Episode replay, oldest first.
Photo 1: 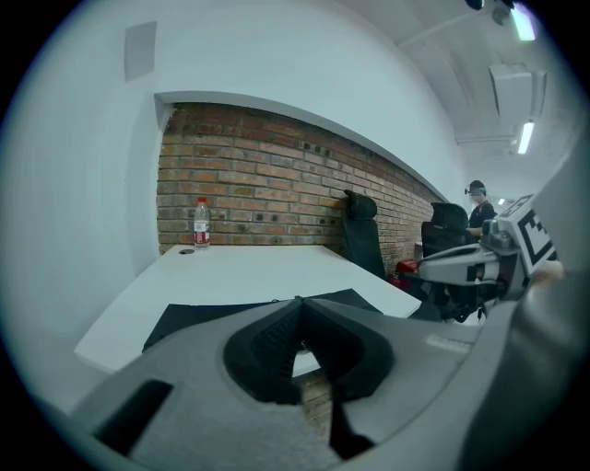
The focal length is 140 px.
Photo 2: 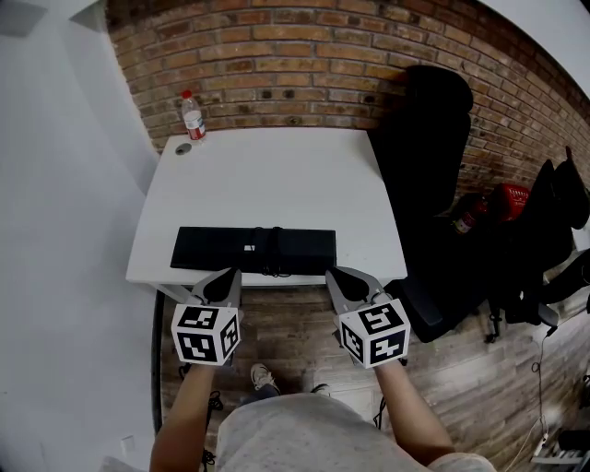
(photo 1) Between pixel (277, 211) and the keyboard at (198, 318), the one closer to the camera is the keyboard at (198, 318).
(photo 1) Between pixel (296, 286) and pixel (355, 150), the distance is 0.912m.
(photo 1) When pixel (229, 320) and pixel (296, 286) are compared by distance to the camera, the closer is pixel (229, 320).
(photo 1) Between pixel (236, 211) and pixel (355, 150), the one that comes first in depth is pixel (236, 211).
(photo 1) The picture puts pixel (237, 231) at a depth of 0.649m.
